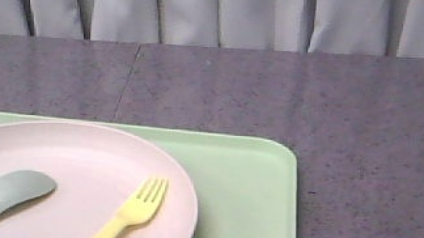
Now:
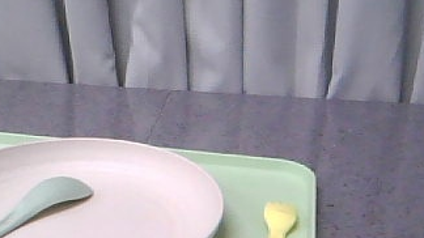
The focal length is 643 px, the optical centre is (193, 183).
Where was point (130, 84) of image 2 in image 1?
[96, 36]
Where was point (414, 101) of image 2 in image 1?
[400, 54]
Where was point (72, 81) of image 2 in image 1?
[33, 33]
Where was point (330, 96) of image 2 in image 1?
[312, 49]
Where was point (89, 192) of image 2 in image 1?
[52, 186]
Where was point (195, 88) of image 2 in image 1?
[167, 40]
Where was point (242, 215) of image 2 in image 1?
[219, 208]
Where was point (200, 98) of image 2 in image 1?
[173, 54]
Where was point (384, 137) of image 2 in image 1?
[368, 102]
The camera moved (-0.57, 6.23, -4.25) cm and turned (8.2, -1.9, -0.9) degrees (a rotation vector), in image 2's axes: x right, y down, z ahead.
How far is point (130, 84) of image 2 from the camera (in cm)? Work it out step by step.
In image 1: (96, 36)
Lens distortion: small
With the camera's turn undone = (96, 36) rotated by (-8.2, 1.9, 0.9) degrees = (121, 130)
Parallax in y = 130 - 84 = 46 px
Pixels from centre = 130 - 183 = -53 px
Depth = (focal length * move down - pixels from centre * move ahead) / parallax = (643 * 6.23 - (-53) * (-4.25)) / 46 = (4005.89 - 225.25) / 46 = 3780.64 / 46 = 82.2 cm
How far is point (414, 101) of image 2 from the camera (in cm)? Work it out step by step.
In image 1: (400, 54)
Lens distortion: small
With the camera's turn undone = (400, 54) rotated by (-8.2, 1.9, 0.9) degrees = (421, 150)
Parallax in y = 150 - 101 = 49 px
Pixels from centre = 150 - 183 = -33 px
Depth = (focal length * move down - pixels from centre * move ahead) / parallax = (643 * 6.23 - (-33) * (-4.25)) / 49 = (4005.89 - 140.25) / 49 = 3865.64 / 49 = 78.9 cm
